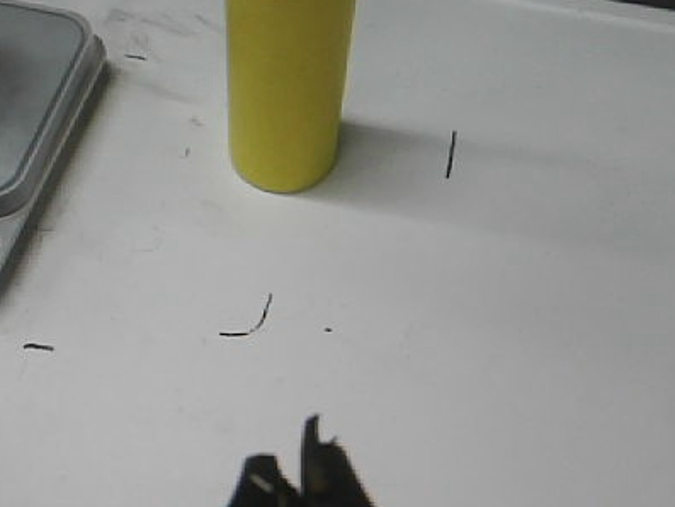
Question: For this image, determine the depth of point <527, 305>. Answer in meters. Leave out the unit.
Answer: 0.459

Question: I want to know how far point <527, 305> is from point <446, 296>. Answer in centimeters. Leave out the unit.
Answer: 4.4

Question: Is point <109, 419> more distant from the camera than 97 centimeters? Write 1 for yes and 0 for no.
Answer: 0

